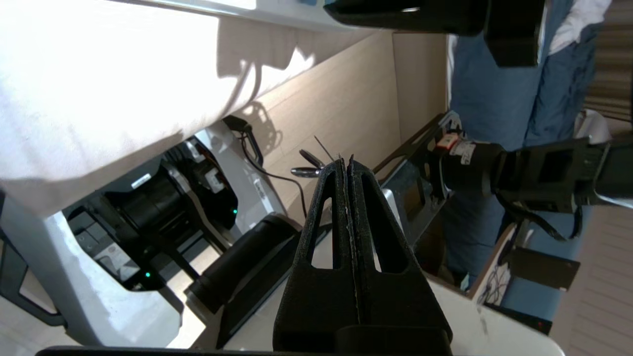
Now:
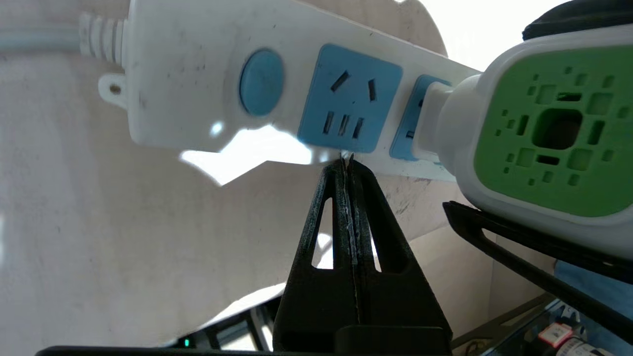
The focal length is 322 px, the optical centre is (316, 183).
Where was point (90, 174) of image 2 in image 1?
out of view
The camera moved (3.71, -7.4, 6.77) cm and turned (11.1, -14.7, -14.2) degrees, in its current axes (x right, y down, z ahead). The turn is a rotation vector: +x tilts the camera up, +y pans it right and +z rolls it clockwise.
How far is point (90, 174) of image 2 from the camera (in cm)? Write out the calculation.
In image 1: out of view, so can't triangulate
Estimated depth: about 9.9 cm
